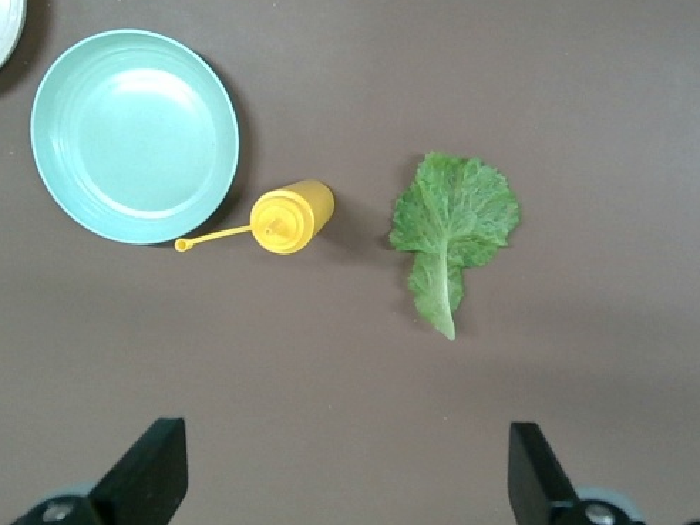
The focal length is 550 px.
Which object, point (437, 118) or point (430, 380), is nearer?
point (437, 118)

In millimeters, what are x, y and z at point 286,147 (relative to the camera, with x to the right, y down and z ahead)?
(-61, -112, 535)

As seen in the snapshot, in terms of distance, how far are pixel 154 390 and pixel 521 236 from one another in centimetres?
41.3

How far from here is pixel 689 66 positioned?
47.7 cm

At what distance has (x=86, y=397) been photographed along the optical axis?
0.61 m

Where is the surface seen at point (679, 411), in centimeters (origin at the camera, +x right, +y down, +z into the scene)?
(33.7, 15.3, 54.5)

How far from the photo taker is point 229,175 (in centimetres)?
52.2

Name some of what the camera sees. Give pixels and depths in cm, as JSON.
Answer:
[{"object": "yellow squeeze bottle", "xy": [293, 218], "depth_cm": 39.4}, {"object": "mint-green plate", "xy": [135, 137], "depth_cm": 54.3}, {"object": "green lettuce leaf", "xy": [453, 226], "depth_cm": 51.2}]

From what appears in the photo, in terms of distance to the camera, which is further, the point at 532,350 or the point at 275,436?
the point at 275,436

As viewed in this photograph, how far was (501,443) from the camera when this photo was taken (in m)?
0.57

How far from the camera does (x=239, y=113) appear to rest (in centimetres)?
53.3

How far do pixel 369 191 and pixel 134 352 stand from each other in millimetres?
299

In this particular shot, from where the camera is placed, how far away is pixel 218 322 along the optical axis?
1.902ft

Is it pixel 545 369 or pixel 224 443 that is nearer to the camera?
pixel 545 369

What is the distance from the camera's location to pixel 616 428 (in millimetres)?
556

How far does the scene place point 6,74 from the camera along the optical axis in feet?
1.80

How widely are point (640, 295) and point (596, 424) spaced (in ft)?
0.47

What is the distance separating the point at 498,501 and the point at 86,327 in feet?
1.55
